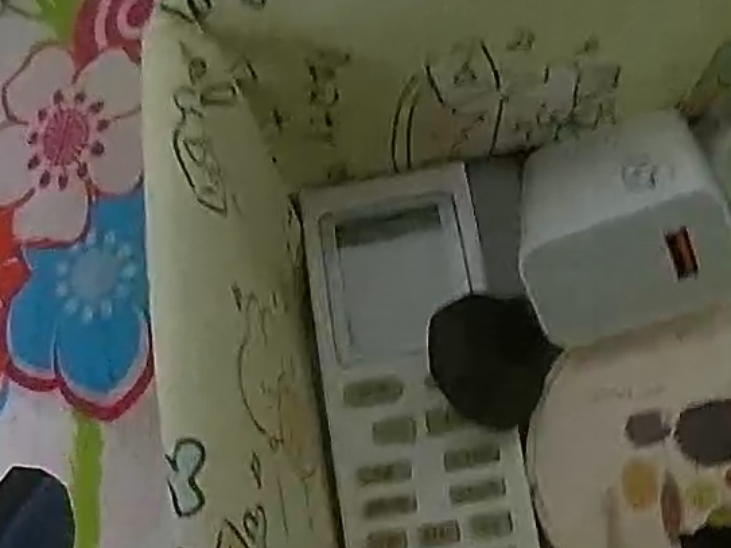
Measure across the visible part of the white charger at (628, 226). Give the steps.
Physical span ≈ 4.5 cm
Opposite edges: (518, 260), (723, 197)
Apparent span = √((723 − 518)² + (260 − 197)²) = 214 px
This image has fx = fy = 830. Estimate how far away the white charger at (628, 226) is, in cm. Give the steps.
Distance = focal length × physical span ÷ apparent span = 830 × 4.5 ÷ 214 = 17.5 cm
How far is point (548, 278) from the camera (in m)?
0.17
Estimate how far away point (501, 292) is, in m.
0.20
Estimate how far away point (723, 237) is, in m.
0.17
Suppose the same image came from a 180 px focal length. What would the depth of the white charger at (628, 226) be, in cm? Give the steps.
Distance = focal length × physical span ÷ apparent span = 180 × 4.5 ÷ 214 = 3.8 cm
